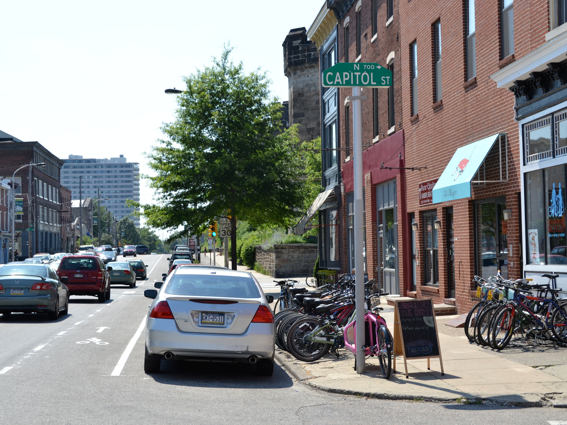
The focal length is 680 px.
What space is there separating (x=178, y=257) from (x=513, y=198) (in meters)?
38.7

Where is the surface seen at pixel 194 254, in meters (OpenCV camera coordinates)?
(-9.42, 4.51, 72.20)

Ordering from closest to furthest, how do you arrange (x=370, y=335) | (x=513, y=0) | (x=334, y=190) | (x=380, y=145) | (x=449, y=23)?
(x=370, y=335) < (x=513, y=0) < (x=449, y=23) < (x=380, y=145) < (x=334, y=190)

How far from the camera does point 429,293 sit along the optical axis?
18.1 m

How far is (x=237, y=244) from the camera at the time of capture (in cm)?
5435

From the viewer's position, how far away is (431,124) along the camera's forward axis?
17.7 meters

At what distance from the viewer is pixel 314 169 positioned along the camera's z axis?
141 ft

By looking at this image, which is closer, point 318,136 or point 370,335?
point 370,335

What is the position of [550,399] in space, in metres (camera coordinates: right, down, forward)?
(2.93, 2.05, 7.45)

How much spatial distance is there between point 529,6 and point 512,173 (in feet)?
10.3

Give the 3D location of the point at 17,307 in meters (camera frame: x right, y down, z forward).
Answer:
(-6.49, 2.31, 16.59)

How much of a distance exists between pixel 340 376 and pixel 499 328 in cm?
314

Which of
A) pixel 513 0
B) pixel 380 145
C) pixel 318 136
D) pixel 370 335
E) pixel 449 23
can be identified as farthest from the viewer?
pixel 318 136

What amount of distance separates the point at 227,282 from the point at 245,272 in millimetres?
927

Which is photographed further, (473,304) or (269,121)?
(269,121)

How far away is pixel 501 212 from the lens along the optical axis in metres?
14.2

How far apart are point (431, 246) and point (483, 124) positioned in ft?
14.9

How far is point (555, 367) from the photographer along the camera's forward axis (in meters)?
9.14

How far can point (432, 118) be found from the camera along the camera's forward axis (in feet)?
57.8

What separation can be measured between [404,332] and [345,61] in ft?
63.3

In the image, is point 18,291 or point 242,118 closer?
point 18,291

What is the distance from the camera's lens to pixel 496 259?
14.4 m

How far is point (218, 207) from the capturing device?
31.5 meters
